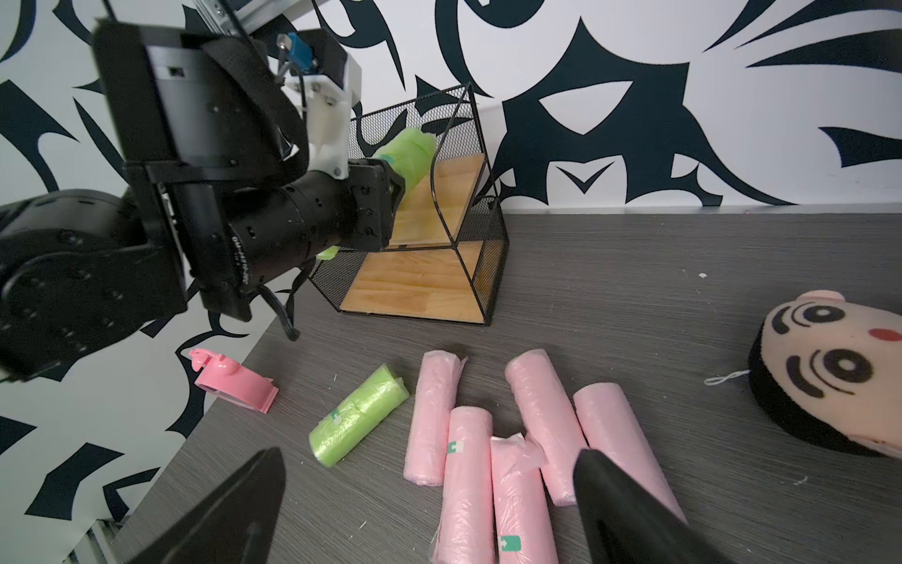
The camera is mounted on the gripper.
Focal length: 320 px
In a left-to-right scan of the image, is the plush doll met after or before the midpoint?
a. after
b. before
a. after
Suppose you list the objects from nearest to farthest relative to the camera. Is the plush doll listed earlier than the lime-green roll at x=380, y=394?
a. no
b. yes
b. yes
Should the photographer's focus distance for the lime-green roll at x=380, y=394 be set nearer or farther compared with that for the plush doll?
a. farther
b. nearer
a. farther
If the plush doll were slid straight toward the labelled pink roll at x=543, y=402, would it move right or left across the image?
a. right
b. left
b. left
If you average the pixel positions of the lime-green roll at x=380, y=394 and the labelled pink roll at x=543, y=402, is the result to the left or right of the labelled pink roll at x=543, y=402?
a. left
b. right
a. left
